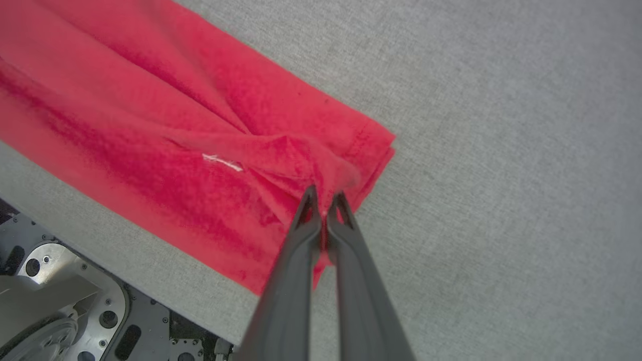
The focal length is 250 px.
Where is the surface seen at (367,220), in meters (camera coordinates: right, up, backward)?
(0.031, -0.027, -0.157)

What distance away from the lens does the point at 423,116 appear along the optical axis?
0.157 metres

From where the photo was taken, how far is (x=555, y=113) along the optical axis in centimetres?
16.3

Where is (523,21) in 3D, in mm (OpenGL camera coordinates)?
(142, 109, -165)

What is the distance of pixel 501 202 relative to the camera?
0.525 feet

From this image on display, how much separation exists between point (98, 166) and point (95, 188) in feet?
0.049

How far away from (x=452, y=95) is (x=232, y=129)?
14.0 cm

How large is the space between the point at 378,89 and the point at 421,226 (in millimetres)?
92

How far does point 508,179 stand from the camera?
0.160 m

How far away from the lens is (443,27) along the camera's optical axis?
15.9 cm

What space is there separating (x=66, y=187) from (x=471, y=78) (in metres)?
0.283

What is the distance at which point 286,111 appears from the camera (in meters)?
0.150

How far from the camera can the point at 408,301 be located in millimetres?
161

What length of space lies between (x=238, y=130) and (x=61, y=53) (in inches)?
4.83

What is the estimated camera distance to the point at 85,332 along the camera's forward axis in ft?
1.122

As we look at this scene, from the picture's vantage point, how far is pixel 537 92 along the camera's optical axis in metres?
0.163

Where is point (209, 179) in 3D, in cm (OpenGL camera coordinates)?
(-6.7, -0.1, -15.1)

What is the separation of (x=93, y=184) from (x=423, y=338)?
24.0cm
